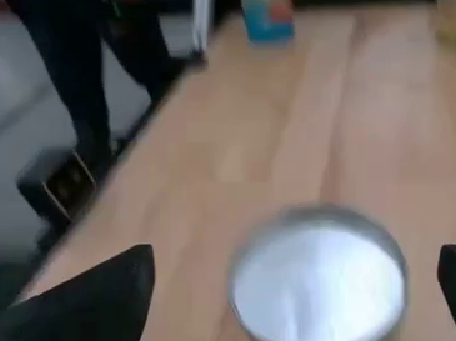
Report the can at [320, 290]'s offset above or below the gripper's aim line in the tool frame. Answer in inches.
down: 1.3
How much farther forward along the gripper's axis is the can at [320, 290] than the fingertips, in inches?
1.3
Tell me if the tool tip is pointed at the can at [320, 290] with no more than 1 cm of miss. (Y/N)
N
